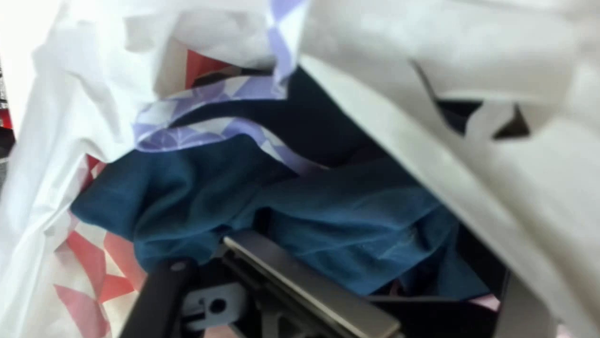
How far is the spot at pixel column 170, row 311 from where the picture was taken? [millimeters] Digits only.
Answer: 82
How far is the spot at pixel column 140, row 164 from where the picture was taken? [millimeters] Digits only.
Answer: 173
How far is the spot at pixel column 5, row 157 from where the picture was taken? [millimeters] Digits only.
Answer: 263
